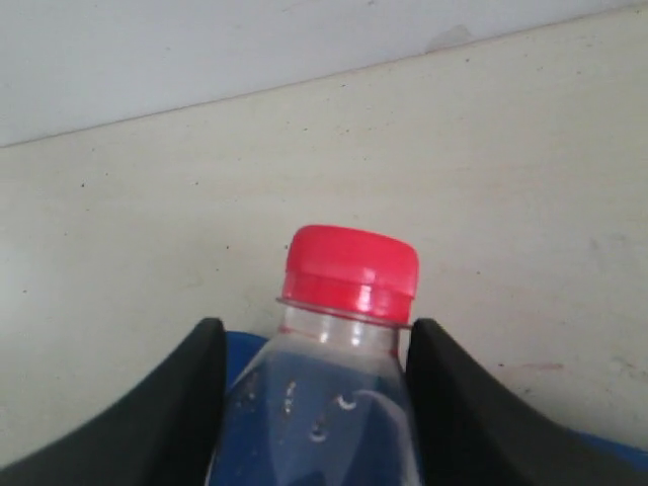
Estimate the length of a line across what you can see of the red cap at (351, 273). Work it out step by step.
Real span ≈ 1.6 cm
Endpoints: (344, 314), (360, 230)
Apparent span = √((360 - 344)² + (314 - 230)²) = 86 px
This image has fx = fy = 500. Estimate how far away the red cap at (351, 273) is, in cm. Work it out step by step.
Depth = focal length × real span / apparent span = 500 × 1.6 / 86 = 9.3 cm
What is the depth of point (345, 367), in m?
0.093
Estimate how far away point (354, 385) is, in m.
0.091
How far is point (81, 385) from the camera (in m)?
0.287
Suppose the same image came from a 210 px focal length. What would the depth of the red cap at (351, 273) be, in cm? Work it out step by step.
Depth = focal length × real span / apparent span = 210 × 1.6 / 86 = 3.9 cm
